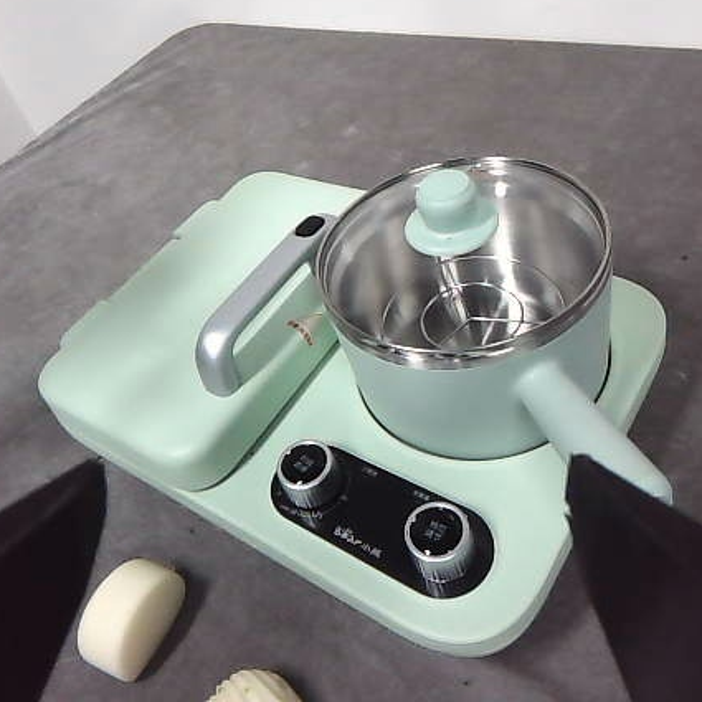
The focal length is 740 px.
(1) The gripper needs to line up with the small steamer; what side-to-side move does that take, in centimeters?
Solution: It comes to 7.5 cm to the right.
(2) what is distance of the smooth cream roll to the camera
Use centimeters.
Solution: Its depth is about 41.6 cm.
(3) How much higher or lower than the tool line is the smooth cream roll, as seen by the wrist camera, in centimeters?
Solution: That's 24.1 cm down, gripper frame.
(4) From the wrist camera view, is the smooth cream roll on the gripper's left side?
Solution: yes
